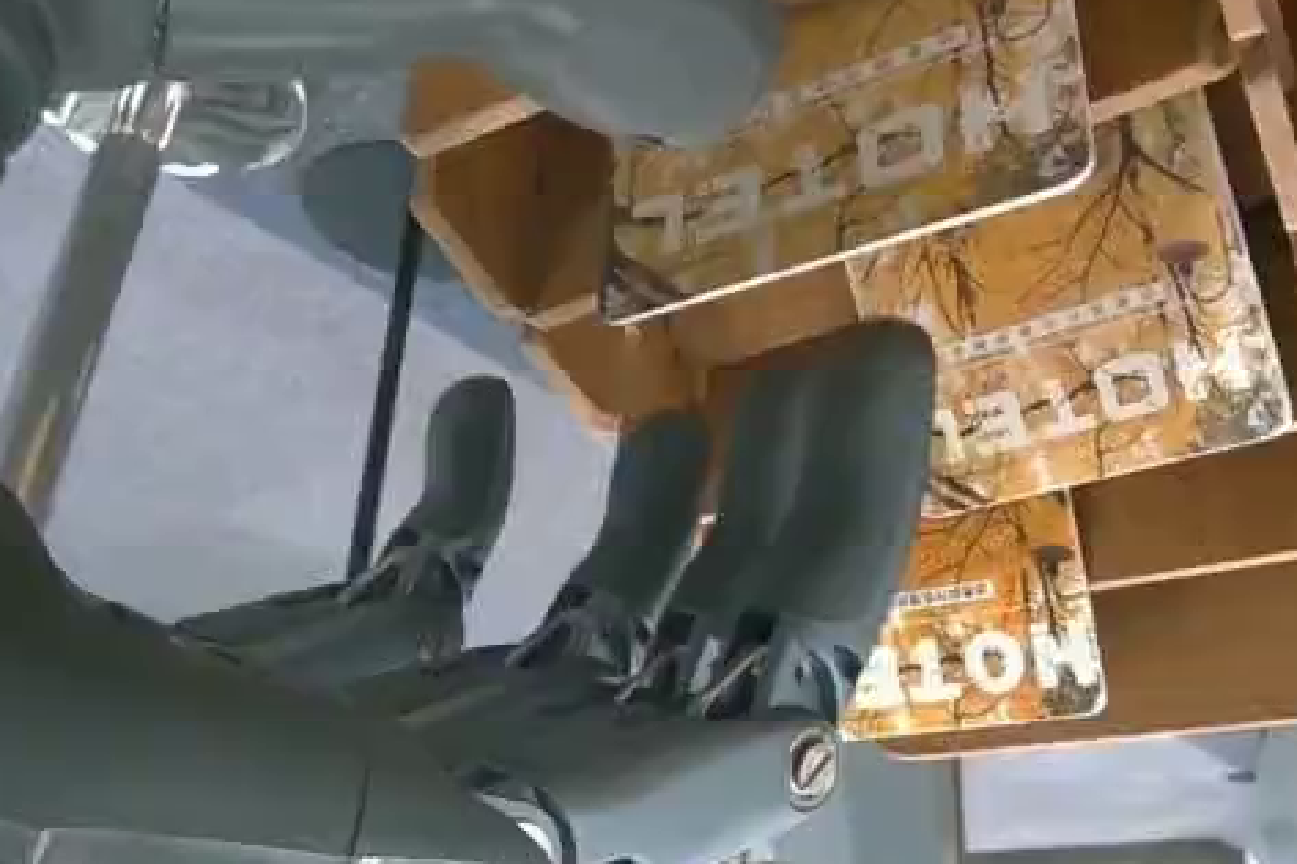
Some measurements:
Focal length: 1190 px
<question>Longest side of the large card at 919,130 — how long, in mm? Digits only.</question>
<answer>50</answer>
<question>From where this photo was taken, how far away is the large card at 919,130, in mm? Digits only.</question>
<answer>113</answer>
